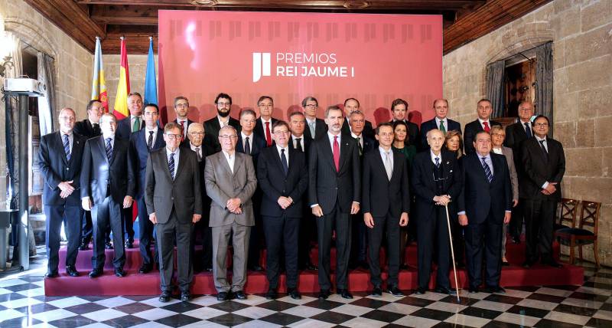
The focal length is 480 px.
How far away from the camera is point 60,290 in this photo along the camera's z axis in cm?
470

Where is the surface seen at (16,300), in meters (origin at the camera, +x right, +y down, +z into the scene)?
(-2.70, 1.27, 4.52)

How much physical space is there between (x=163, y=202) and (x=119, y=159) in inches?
30.9

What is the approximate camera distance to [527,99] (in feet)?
26.5

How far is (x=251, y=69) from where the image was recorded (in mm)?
6164

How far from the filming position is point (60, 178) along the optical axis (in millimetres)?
4832

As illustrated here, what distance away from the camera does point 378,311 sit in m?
4.16

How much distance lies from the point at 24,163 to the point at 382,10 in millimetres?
6340

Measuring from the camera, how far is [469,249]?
4859 mm

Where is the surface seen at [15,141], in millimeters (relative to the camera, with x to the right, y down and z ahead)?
(-3960, -308, 6613)

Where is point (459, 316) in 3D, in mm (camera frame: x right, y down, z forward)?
(1270, 1264, 4016)

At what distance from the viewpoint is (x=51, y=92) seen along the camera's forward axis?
26.4 feet

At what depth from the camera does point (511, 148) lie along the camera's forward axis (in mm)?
5566

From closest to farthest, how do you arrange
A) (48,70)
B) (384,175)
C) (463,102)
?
(384,175) → (48,70) → (463,102)

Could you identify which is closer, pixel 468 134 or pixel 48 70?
pixel 468 134

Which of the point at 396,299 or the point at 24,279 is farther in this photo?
the point at 24,279

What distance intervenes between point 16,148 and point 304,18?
14.1ft

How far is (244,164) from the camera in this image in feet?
14.7

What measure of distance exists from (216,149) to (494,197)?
2.88 meters

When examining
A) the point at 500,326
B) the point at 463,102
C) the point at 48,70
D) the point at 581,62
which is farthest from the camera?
the point at 463,102

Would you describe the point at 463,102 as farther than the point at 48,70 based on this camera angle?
Yes

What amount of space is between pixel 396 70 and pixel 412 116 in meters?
0.63

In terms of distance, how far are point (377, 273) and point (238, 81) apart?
9.82ft
